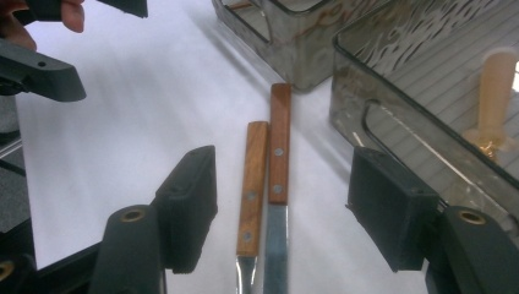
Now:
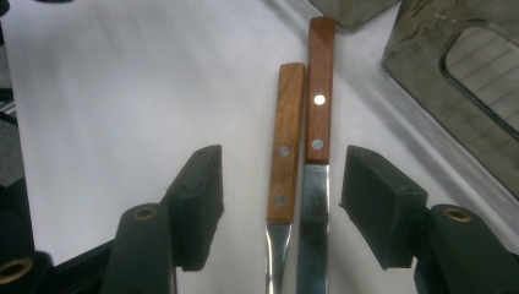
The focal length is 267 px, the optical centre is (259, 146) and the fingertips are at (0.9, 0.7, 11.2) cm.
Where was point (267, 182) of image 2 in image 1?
[237, 222]
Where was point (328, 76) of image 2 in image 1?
[285, 132]
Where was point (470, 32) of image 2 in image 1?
[374, 107]
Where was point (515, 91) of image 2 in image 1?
[412, 152]
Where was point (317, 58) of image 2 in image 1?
[277, 117]
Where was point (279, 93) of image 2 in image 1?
[247, 147]
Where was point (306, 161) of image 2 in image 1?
[269, 202]
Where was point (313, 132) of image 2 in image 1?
[274, 179]
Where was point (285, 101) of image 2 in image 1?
[251, 153]
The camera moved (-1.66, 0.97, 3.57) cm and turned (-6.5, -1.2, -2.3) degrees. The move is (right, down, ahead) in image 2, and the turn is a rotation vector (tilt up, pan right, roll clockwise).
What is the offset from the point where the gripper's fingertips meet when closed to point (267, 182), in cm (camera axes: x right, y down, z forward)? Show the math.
Match in image 1: (237, 222)
Lens distortion: small
Corrected for the turn = (237, 222) rotated by (6.5, 1.2, 2.3) degrees = (241, 189)
Parallax in x = 241 - 267 = -26 px
Pixels from centre = 241 - 259 = -18 px
Depth = (focal length * move right - pixels from centre * move ahead) / parallax = (267 * (-1.66) - (-18) * 3.57) / (-26) = (-443.22 - (-64.26)) / (-26) = -378.96 / (-26) = 14.6 cm
Right of the camera = (x - centre x) * depth / focal length = (267 - 259) * 14.6 / 267 = 0.4 cm
Down from the camera = (y - centre y) * depth / focal length = (182 - 146) * 14.6 / 267 = 2.0 cm
Offset = (right, down, depth) - fingertips = (0.4, 2.0, 14.6) - (0.9, 0.7, 11.2) = (-0.5, 1.3, 3.4) cm
Between the fingers? no
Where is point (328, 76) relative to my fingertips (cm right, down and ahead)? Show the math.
Match in image 1: (285, 132)
Lens distortion: small
Corrected for the turn = (285, 132) rotated by (6.5, 1.2, 2.3) degrees = (292, 102)
Parallax in x = 292 - 328 = -36 px
Pixels from centre = 292 - 259 = 33 px
Depth = (focal length * move right - pixels from centre * move ahead) / parallax = (267 * (-1.66) - 33 * 3.57) / (-36) = (-443.22 - 117.81) / (-36) = -561.03 / (-36) = 15.6 cm
Right of the camera = (x - centre x) * depth / focal length = (328 - 259) * 15.6 / 267 = 4.0 cm
Down from the camera = (y - centre y) * depth / focal length = (76 - 146) * 15.6 / 267 = -4.1 cm
Offset = (right, down, depth) - fingertips = (4.0, -4.1, 15.6) - (0.9, 0.7, 11.2) = (3.1, -4.8, 4.4) cm
Between the fingers? no
